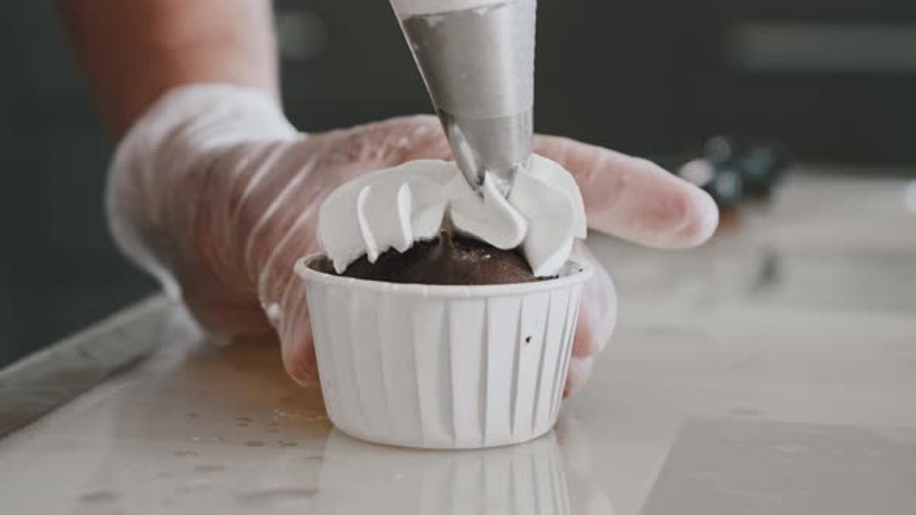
Input: Would you say the clear plastic glove is behind the swirl of white frosting, depth-wise, from the camera's view? Yes or no?
Output: Yes.
Input: Would you say point [565, 286] is behind point [135, 185], depth-wise, from the camera's view? Yes or no?
Output: No.
Input: does the camera sit more than 860 millimetres from the fluted paper baking cup
Yes or no?
Output: No.
Input: What's the camera depth reading for point [502, 81]?
Output: About 402 millimetres.
Input: Depth estimate for point [427, 248], please.
Output: About 417 millimetres.
Input: So how far away from us is the cupcake in this picture?
Output: About 402 millimetres.
